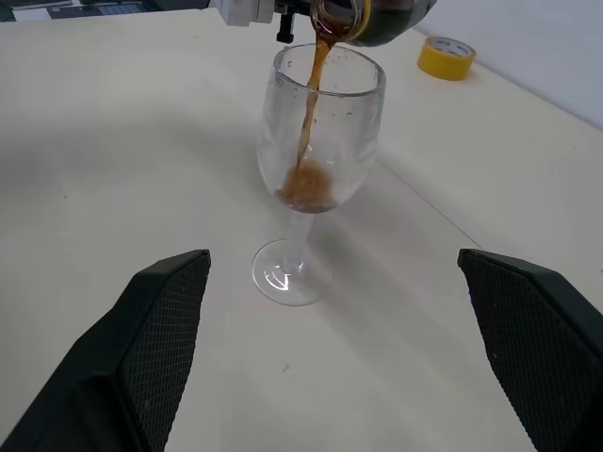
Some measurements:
the tape roll seen at <447, 56> width estimate (cm):
9.0
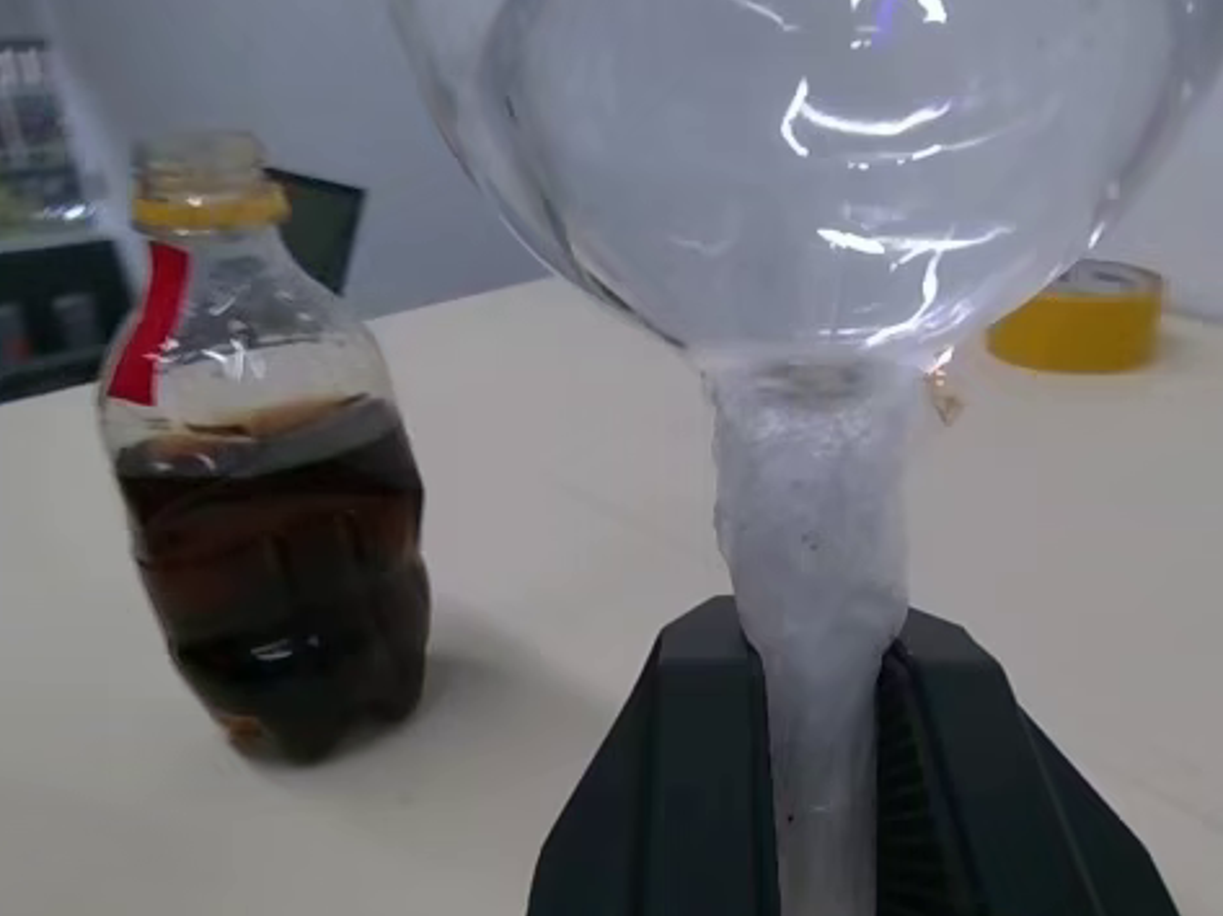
the dark drink seen at <272, 588> width estimate (cm):
6.9
